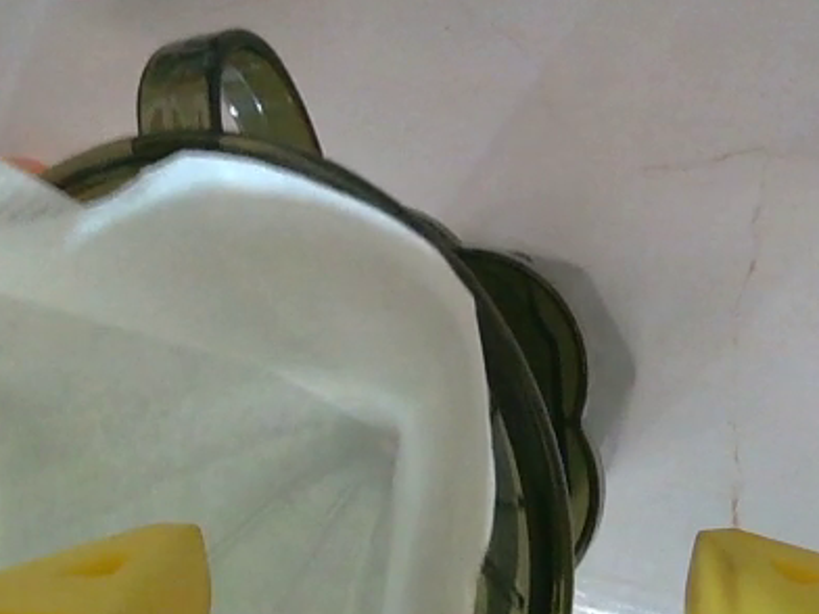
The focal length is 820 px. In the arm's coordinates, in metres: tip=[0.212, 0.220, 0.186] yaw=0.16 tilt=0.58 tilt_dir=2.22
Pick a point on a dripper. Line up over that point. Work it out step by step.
Dripper: pixel (535, 483)
Going straight down, the gripper lands at: (448, 567)
Error right in the picture ≈ 0.009 m
Error up in the picture ≈ 0.010 m
Picture right, in the arm's axes = (cos(yaw), sin(yaw)) = (cos(0.16), sin(0.16)) = (0.987, 0.159)
Picture up, in the arm's axes = (-sin(yaw), cos(yaw)) = (-0.159, 0.987)
Move = error right · picture right + error up · picture up = 0.009 · (0.987, 0.159) + 0.010 · (-0.159, 0.987) = (0.007, 0.011) m
Target = tip + move = (0.212, 0.220) + (0.007, 0.011) = (0.219, 0.231) m
Length of the move = √(0.007² + 0.011²) = 0.013 m
Lined up already (within 0.02 m)? 0.013 < 0.02, so yes
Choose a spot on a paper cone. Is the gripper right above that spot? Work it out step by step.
Paper cone: pixel (170, 358)
Going straight down, the gripper lands at: (448, 567)
Error right in the picture ≈ -0.052 m
Error up in the picture ≈ 0.022 m
Picture right, in the arm's axes = (cos(yaw), sin(yaw)) = (cos(0.16), sin(0.16)) = (0.987, 0.159)
Picture up, in the arm's axes = (-sin(yaw), cos(yaw)) = (-0.159, 0.987)
Move = error right · picture right + error up · picture up = -0.052 · (0.987, 0.159) + 0.022 · (-0.159, 0.987) = (-0.055, 0.013) m
Target = tip + move = (0.212, 0.220) + (-0.055, 0.013) = (0.157, 0.233) m
Length of the move = √((-0.055)² + 0.013²) = 0.057 m
Lined up (within 0.02 m)? 0.057 ≥ 0.02, so no
